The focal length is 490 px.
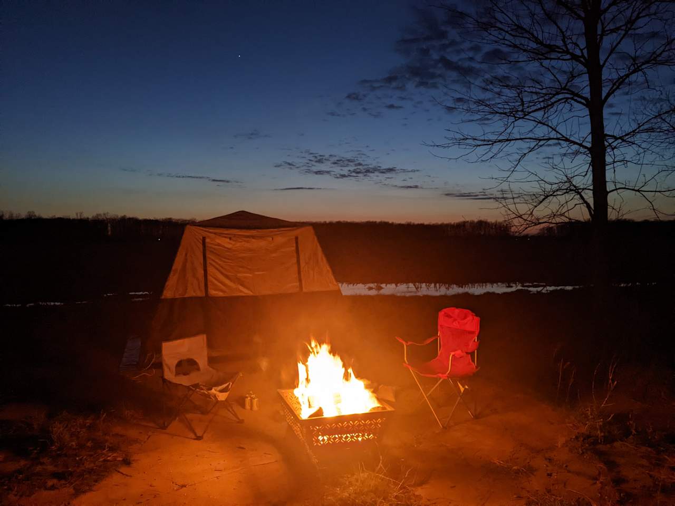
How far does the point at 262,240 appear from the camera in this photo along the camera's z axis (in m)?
6.43

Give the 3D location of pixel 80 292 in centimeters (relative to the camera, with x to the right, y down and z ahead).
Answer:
(-672, 104, 1293)

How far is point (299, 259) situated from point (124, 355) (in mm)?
2440

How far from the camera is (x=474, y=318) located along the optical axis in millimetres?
4703

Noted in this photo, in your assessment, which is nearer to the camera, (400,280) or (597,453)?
(597,453)

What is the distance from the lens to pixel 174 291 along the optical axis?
594 centimetres

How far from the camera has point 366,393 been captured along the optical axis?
3.83 m

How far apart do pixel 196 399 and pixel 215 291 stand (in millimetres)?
1560

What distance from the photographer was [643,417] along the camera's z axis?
4.19 metres

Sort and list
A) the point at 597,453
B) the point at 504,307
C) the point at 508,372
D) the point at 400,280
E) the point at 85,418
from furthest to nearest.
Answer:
1. the point at 400,280
2. the point at 504,307
3. the point at 508,372
4. the point at 85,418
5. the point at 597,453

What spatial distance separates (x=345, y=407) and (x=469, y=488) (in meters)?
0.98

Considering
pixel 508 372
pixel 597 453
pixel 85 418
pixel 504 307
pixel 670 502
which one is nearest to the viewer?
pixel 670 502

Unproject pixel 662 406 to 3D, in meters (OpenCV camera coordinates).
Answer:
(2.88, 1.36, 4.39)

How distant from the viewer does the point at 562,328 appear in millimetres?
7902

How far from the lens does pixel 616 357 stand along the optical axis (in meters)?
5.65

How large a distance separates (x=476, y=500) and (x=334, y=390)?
52.4 inches

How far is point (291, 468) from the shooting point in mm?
3488

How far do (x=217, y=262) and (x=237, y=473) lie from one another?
3.25 meters

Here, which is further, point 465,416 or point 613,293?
point 613,293

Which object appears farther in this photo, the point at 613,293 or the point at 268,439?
the point at 613,293

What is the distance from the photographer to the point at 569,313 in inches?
370

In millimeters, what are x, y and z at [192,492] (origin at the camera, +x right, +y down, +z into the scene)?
(-920, 1519, 3145)

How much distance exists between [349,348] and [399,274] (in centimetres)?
989
